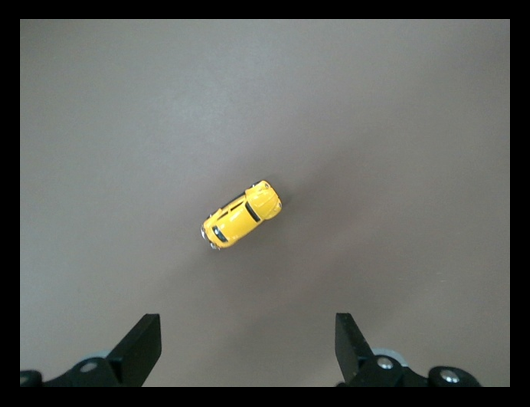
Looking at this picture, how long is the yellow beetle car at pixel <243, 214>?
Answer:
approximately 11.1 centimetres
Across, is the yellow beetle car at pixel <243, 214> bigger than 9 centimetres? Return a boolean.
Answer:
false
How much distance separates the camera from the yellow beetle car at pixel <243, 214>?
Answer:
approximately 37.2 centimetres
